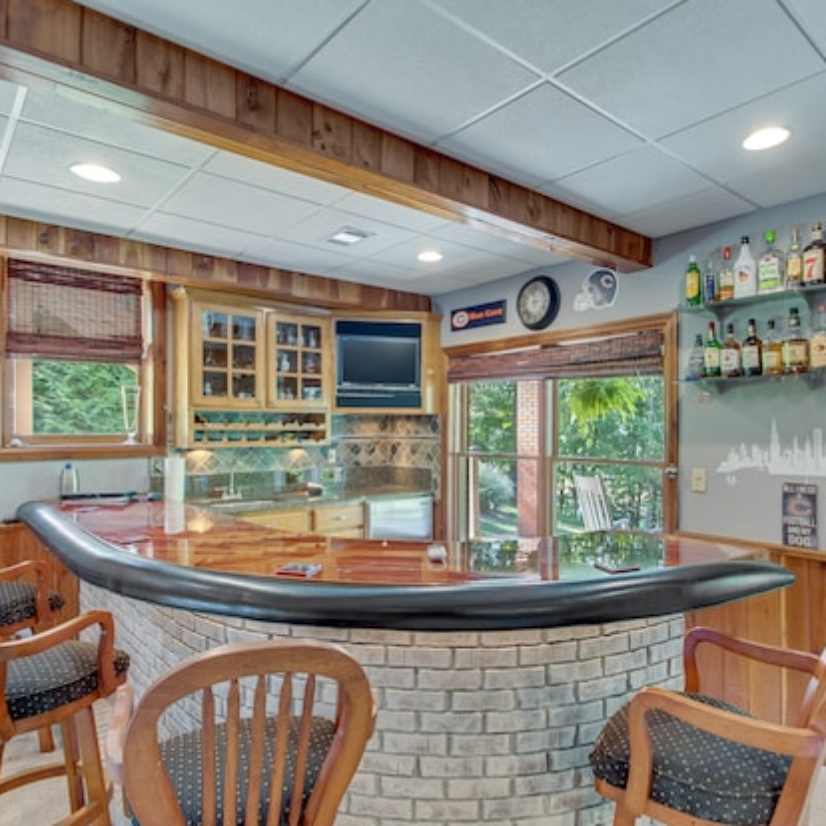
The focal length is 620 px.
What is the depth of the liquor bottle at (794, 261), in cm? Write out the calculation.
Edges: (793, 227), (793, 288)
Real span ≈ 27.9 cm
Apparent span = 288 - 227 = 61 px
Depth = focal length * real span / apparent span = 620 * 27.9 / 61 = 283.6 cm
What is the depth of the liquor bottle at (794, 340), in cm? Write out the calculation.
Edges: (795, 306), (795, 374)
Real span ≈ 31.0 cm
Apparent span = 374 - 306 = 68 px
Depth = focal length * real span / apparent span = 620 * 31.0 / 68 = 282.6 cm
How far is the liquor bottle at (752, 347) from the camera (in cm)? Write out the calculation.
Edges: (751, 318), (751, 375)
Real span ≈ 27.9 cm
Apparent span = 375 - 318 = 57 px
Depth = focal length * real span / apparent span = 620 * 27.9 / 57 = 303.5 cm
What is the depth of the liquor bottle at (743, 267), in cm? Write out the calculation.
Edges: (745, 235), (745, 297)
Real span ≈ 30.2 cm
Apparent span = 297 - 235 = 62 px
Depth = focal length * real span / apparent span = 620 * 30.2 / 62 = 302.0 cm
